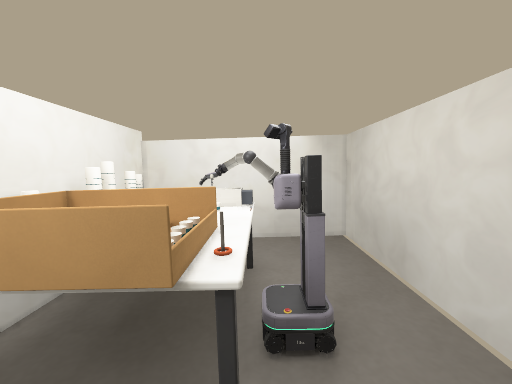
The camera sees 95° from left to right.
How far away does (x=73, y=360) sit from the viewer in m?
1.394

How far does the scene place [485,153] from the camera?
1415 millimetres

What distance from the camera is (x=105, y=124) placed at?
2.867 metres

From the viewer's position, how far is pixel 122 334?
5.271ft

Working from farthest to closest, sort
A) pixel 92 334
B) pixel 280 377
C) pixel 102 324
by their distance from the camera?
pixel 102 324 → pixel 92 334 → pixel 280 377

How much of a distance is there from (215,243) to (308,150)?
2866 mm

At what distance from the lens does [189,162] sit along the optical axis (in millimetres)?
3725

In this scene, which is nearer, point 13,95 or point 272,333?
point 272,333

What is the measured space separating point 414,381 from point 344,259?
163.1 cm

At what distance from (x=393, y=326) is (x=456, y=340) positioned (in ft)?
1.117

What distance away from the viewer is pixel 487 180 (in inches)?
55.39

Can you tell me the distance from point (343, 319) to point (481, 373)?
2.366ft

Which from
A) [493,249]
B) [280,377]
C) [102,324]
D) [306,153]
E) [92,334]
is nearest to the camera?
[280,377]

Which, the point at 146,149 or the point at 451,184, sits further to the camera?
the point at 146,149

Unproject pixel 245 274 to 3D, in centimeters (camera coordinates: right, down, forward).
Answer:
(-11.1, 86.9, 247.4)

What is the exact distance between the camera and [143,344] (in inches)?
59.34

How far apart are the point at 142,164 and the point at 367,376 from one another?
3741mm

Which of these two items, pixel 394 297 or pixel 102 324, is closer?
pixel 102 324

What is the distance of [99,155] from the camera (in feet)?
9.003

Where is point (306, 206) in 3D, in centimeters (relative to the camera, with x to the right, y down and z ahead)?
(30.3, 8.7, 141.0)

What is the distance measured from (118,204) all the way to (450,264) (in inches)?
91.40

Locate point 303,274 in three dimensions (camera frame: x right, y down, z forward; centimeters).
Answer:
(31.4, 54.5, 155.2)

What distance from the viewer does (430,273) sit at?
1906 mm
